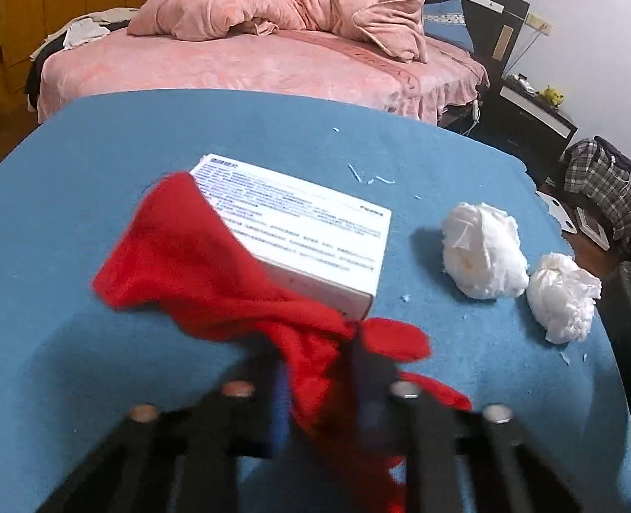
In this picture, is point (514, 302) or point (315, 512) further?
point (514, 302)

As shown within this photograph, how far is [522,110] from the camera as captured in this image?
125.6cm

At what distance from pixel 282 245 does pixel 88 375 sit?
0.347ft

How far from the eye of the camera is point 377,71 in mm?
662

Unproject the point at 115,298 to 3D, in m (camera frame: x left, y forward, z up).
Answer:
(0.092, 0.118, -0.019)

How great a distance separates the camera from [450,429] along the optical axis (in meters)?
0.060

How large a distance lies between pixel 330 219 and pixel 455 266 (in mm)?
75

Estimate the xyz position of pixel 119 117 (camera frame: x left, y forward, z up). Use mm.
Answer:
(199, 242, 141)

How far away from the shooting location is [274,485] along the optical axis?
89 mm

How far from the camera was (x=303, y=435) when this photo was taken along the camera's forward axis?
103 mm

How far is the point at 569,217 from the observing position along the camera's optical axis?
130.2 cm

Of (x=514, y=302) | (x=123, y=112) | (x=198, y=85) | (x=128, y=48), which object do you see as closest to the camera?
(x=514, y=302)

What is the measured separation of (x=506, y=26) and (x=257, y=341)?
2181mm

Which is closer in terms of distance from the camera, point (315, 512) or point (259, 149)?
point (315, 512)

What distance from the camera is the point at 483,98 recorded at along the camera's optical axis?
1376 mm

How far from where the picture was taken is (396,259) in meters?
0.173

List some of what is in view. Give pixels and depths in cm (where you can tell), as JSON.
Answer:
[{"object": "blue table", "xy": [46, 355]}, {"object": "red glove", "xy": [200, 275], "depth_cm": 11.3}, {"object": "white printed box", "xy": [305, 235], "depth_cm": 12.8}]

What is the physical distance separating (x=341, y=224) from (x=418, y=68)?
38.17 inches
